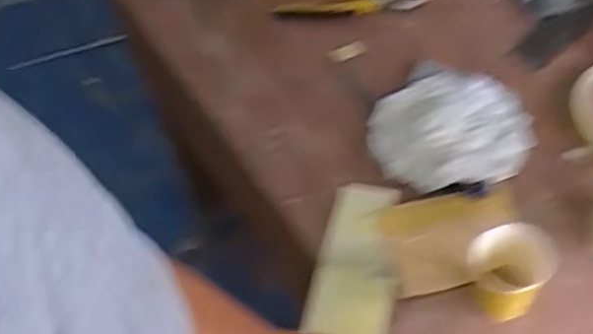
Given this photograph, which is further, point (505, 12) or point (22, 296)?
point (505, 12)

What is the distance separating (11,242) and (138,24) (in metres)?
1.091

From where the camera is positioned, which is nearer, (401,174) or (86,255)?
(86,255)

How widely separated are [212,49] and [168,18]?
0.172 m

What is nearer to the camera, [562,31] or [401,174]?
[401,174]

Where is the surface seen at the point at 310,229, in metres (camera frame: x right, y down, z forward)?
(0.018, 0.073, 0.816)

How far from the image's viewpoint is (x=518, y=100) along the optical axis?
0.847 meters

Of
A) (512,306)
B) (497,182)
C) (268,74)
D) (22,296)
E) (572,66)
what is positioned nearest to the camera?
(22,296)

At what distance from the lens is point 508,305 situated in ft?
2.172

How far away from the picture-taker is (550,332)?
2.255 ft

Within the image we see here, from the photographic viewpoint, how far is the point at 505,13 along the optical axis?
3.170 feet

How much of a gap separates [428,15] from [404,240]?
386 millimetres

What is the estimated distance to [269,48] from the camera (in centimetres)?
98.2

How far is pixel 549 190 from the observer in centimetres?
76.6

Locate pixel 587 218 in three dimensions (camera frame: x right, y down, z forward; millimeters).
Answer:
(325, 57, 743)

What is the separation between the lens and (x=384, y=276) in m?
0.749

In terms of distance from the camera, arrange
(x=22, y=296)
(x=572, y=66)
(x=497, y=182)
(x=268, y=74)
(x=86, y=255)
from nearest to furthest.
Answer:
(x=22, y=296)
(x=86, y=255)
(x=497, y=182)
(x=572, y=66)
(x=268, y=74)

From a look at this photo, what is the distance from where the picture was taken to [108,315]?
0.227 meters

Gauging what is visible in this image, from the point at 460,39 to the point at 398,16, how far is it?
0.096m

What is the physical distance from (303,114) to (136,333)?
684 mm

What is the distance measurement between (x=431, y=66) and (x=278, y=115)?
208mm

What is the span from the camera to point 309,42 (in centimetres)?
97.0

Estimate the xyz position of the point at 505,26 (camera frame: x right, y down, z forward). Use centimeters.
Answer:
(29.9, -20.1, 96.7)
